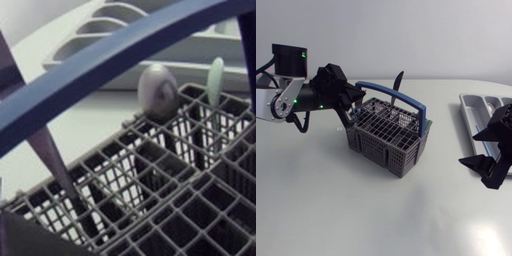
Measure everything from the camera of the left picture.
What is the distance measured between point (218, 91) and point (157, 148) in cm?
5.6

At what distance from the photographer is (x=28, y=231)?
0.284ft

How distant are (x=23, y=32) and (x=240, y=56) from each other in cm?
59.7

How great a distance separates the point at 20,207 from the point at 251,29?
0.186 metres

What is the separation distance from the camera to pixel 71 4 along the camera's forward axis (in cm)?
112.5

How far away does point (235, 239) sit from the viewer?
0.192 metres

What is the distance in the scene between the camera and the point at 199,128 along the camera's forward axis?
24.5cm

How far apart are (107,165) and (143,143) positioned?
0.091ft

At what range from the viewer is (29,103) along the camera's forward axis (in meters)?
0.118

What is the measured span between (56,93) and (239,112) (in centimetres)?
15.7

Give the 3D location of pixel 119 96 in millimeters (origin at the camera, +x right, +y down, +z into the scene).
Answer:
(-12, -43, 508)

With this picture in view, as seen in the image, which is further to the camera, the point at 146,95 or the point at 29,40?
the point at 29,40

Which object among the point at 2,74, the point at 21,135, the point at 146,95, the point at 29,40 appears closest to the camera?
the point at 21,135

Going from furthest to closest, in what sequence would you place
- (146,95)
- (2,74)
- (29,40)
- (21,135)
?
(29,40)
(146,95)
(2,74)
(21,135)

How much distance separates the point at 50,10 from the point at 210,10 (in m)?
0.943

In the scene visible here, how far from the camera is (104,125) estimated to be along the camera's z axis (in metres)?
0.466

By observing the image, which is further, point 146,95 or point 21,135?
point 146,95

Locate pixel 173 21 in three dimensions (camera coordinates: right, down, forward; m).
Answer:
(0.020, -0.041, 0.141)

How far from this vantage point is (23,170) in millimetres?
430

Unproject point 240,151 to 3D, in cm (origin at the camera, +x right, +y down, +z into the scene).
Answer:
(7.0, 1.4, 21.4)

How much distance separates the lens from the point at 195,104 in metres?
0.253

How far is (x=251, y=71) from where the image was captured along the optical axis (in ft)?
0.667
